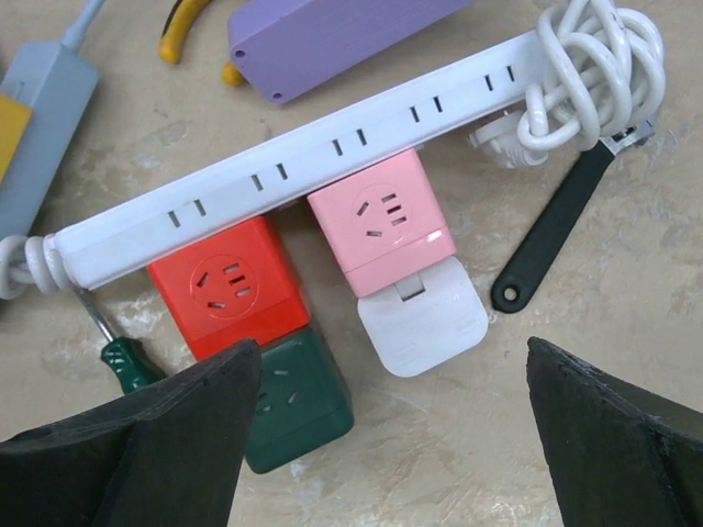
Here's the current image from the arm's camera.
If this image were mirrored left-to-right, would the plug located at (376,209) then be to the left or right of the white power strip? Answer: Left.
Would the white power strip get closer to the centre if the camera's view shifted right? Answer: No.
